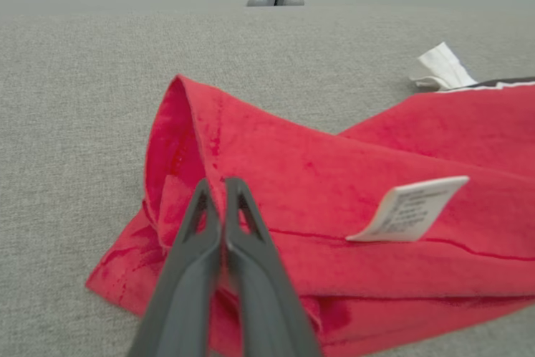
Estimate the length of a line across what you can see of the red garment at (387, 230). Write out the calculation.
Actual span: about 9.8 cm
Opposite edges: (387, 110), (387, 348)
Apparent span = 348 - 110 = 238 px
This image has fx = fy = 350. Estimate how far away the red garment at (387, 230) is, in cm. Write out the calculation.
Distance = focal length * actual span / apparent span = 350 * 9.8 / 238 = 14.4 cm
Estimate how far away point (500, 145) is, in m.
0.155
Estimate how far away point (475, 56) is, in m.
0.294
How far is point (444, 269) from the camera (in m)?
0.124
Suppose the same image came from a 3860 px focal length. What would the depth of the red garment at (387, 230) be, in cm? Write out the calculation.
Distance = focal length * actual span / apparent span = 3860 * 9.8 / 238 = 158.9 cm
